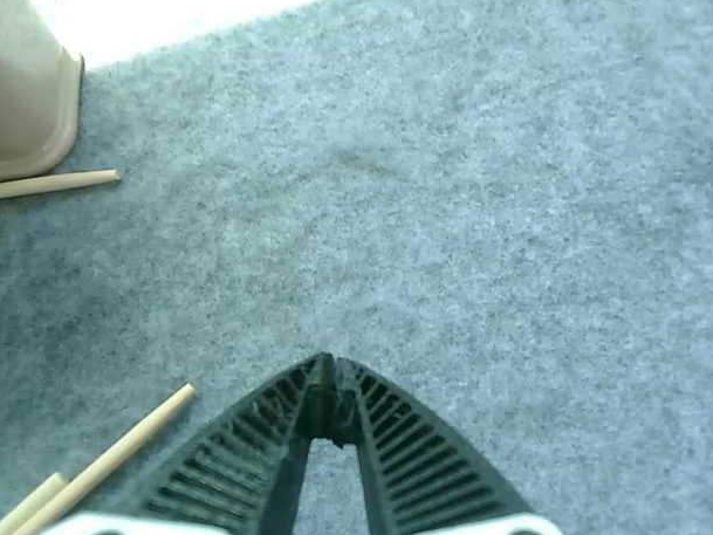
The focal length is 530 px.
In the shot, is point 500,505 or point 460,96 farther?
point 460,96

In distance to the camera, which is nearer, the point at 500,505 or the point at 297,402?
the point at 500,505

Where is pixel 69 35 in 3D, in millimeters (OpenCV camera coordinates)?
(-126, -102, 235)

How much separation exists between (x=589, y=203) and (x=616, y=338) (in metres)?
0.049

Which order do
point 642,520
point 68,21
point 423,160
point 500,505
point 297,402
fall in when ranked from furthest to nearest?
1. point 68,21
2. point 423,160
3. point 642,520
4. point 297,402
5. point 500,505

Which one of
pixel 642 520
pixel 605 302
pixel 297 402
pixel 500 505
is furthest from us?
pixel 605 302

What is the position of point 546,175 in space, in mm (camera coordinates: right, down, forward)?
(69, -33, 190)

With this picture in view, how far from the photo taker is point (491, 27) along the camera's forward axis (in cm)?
22.1

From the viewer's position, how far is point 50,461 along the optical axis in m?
0.161

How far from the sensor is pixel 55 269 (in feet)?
0.614

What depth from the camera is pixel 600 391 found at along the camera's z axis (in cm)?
15.8

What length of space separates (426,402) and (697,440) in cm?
7.8

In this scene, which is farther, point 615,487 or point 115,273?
point 115,273

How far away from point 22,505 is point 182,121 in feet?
0.463

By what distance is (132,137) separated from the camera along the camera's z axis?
20.9 cm

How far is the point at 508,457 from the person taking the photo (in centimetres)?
15.2

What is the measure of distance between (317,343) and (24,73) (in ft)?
0.458

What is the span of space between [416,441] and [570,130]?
0.147 m

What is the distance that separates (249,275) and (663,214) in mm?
143

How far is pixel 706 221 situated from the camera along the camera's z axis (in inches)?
6.99

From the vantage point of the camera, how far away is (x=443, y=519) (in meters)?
0.078

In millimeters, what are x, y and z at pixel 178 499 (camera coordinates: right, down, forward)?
(-27, 35, 82)

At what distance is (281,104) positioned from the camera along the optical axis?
0.691ft
